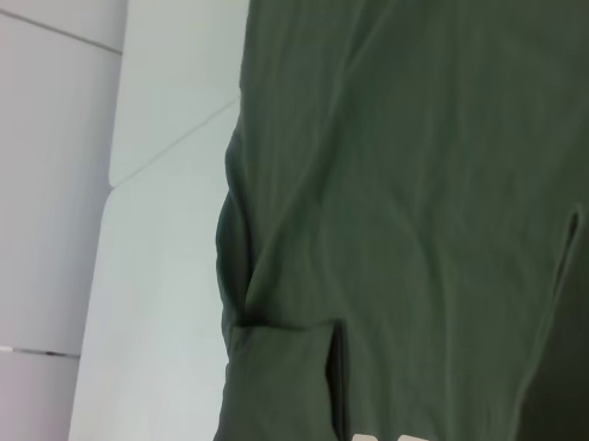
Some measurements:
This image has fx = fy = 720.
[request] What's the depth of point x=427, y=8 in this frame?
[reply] 41.4 centimeters
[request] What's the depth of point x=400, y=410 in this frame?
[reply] 36.7 centimeters
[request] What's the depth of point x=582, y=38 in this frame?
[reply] 31.7 centimeters
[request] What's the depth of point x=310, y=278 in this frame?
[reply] 45.9 centimeters
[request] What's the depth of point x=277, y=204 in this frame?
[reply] 51.2 centimeters
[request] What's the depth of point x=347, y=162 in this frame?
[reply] 44.6 centimeters
